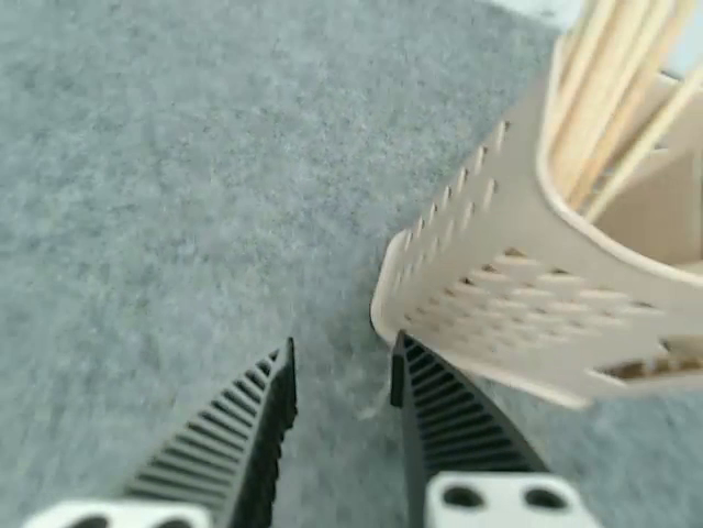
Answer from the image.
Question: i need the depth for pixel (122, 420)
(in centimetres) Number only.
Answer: 24.3

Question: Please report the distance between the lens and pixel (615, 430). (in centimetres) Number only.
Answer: 23.5

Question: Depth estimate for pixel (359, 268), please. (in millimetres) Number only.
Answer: 275

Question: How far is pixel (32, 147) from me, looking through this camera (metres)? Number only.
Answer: 0.332

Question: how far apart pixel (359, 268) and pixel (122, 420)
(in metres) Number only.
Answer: 0.142

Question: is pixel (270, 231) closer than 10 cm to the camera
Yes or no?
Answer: No.

